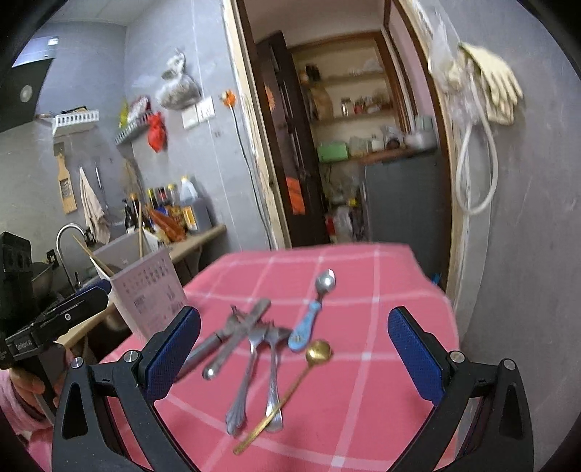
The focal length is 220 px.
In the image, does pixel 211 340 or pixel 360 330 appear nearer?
pixel 360 330

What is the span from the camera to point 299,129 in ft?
4.741

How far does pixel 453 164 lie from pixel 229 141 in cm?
83.6

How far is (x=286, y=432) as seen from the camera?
14.1 centimetres

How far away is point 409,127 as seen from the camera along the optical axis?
149.4 centimetres

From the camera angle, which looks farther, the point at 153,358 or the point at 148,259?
the point at 148,259

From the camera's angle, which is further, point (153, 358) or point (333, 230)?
point (333, 230)

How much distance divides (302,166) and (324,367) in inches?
57.97

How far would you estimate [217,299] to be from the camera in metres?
0.395

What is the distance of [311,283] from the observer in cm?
36.1

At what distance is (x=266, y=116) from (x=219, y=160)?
26.1 centimetres

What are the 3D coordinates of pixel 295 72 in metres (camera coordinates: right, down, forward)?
(0.025, -1.297, 1.318)

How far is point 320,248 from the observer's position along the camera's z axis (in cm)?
45.0

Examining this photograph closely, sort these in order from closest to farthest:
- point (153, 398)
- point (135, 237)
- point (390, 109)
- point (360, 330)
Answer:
1. point (153, 398)
2. point (360, 330)
3. point (135, 237)
4. point (390, 109)

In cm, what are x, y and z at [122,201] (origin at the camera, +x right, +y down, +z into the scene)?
(-89.3, -22.8, 91.0)

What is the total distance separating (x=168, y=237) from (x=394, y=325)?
0.940 meters

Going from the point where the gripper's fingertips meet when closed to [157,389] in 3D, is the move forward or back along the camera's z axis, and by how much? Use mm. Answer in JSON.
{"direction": "back", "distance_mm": 73}

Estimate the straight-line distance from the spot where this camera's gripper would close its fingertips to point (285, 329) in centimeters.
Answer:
15.8

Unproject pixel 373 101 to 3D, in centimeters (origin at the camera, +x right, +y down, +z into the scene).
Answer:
(72.3, -127.5, 159.3)

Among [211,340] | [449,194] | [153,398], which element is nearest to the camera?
[153,398]

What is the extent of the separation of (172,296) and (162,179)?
0.889 meters

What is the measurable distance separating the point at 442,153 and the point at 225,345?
90.6 centimetres

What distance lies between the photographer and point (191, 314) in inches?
3.60

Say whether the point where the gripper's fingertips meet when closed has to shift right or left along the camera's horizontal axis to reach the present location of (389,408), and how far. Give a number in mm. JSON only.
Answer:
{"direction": "right", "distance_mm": 81}

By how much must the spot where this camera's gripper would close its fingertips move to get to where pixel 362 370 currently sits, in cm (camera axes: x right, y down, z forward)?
(6.6, 8.2, 5.0)

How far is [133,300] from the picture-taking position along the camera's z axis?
251 millimetres

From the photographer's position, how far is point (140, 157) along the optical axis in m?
0.950
